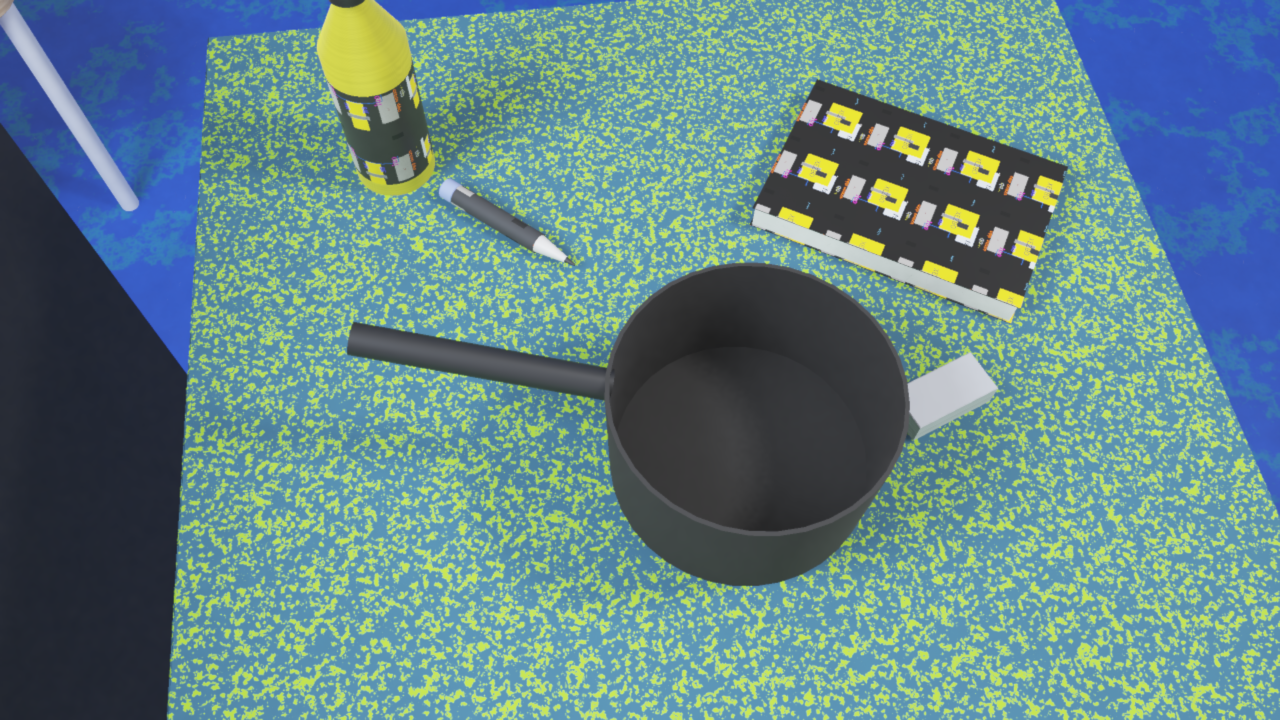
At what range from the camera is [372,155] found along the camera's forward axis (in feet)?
2.903

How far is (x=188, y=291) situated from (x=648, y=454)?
3.855 feet

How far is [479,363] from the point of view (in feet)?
2.336

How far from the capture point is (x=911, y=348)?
871mm

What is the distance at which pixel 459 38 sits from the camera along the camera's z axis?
3.336ft

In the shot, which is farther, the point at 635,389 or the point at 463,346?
the point at 635,389

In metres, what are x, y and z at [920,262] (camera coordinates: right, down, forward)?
(0.224, -0.078, 0.880)

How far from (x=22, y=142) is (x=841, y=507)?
1.667 metres

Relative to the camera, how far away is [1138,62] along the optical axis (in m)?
2.000

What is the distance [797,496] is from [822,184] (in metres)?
0.271

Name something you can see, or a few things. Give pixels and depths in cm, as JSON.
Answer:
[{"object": "pot", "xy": [723, 414], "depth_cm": 83.6}, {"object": "book", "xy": [911, 199], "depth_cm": 90.9}]

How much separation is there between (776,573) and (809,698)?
0.279ft

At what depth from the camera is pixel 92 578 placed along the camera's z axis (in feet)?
3.855

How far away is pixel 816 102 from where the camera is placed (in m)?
0.957

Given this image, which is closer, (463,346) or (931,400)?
(463,346)

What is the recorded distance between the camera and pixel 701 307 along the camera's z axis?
2.638 ft

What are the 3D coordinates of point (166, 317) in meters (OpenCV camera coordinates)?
(-0.735, -0.066, 1.711)

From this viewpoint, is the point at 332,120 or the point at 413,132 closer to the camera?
the point at 413,132
